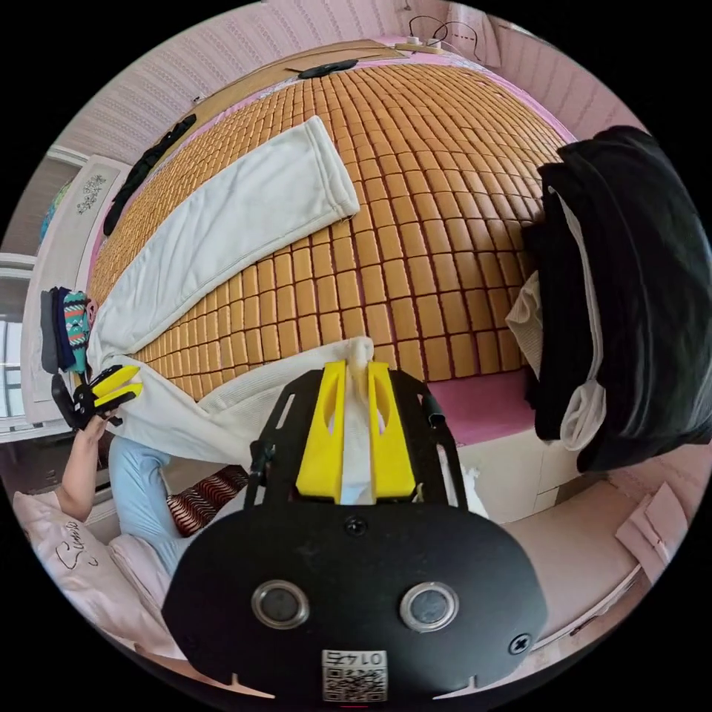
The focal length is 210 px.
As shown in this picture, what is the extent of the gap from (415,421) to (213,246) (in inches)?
11.64

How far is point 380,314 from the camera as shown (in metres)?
0.182

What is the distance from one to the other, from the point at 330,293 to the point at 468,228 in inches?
5.99

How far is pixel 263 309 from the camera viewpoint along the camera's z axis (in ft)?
0.679

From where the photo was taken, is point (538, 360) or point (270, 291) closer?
point (538, 360)

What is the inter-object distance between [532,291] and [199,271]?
360mm

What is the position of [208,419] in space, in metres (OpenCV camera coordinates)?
(-0.192, 0.072, 0.220)

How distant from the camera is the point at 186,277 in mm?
215

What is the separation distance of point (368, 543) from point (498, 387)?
0.175 meters

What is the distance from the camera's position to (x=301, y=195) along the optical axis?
18.1 cm

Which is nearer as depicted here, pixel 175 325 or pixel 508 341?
pixel 508 341

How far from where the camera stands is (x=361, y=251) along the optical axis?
0.183 m

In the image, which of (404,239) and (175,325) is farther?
(175,325)

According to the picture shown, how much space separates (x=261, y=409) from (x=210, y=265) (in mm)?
191

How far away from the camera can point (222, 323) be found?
218mm

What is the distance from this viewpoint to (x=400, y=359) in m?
0.179

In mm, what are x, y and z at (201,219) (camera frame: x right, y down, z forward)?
(-231, -211, 208)

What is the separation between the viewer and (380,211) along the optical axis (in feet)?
0.582

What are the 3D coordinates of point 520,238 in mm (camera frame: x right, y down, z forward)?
(167, -127, 150)

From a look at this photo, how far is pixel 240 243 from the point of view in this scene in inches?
7.81

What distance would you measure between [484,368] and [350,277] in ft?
0.488
